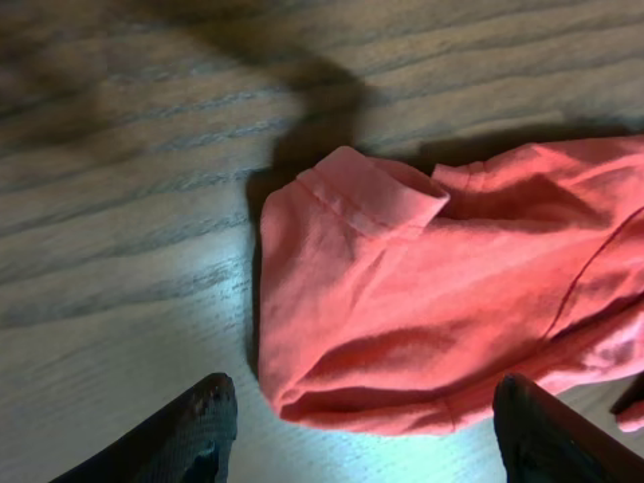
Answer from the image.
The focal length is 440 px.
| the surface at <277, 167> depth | 14.5 cm |
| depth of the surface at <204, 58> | 12.7 cm |
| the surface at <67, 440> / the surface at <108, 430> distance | 1.3 cm |
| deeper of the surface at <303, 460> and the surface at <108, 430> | the surface at <303, 460> |
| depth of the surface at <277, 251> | 14.0 cm |
